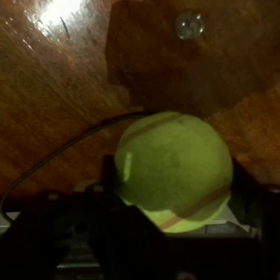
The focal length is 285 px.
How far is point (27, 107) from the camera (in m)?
0.23
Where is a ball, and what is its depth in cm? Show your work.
Location: (174, 156)
Edges: (124, 131), (224, 207)
Span in pixels = √((224 - 124)² + (207 - 131)²) = 126 px
Real span ≈ 6.1 cm
Depth = focal length × real span / span in pixels = 285 × 6.1 / 126 = 13.8 cm
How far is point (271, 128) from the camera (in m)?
0.23
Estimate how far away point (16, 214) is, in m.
0.27
